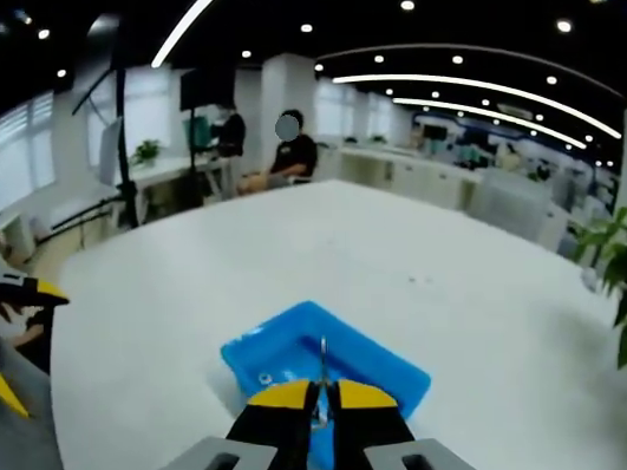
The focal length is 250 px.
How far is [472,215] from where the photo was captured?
1133 millimetres

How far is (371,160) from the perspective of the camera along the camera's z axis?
3242 mm

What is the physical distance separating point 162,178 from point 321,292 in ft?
6.318

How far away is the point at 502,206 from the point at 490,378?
115.0cm

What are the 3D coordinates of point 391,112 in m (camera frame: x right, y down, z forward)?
(1.771, -2.884, 5.151)

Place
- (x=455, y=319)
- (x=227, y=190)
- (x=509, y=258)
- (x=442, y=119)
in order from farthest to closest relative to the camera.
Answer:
(x=442, y=119), (x=227, y=190), (x=509, y=258), (x=455, y=319)

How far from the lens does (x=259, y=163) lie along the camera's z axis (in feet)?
12.321

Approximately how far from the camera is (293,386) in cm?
8.8

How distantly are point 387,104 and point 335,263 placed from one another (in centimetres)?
577.9

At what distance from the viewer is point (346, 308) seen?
1.165ft

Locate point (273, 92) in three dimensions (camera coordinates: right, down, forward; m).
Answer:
(-0.571, -2.014, 3.096)

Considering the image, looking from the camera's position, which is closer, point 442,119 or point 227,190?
point 227,190

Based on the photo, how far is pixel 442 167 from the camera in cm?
214.1

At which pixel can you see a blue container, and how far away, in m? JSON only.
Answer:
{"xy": [283, 363], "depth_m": 0.259}

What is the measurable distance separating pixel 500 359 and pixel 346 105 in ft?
17.029

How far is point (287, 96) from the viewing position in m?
3.070

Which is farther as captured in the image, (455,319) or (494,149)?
(494,149)

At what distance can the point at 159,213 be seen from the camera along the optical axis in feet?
6.899
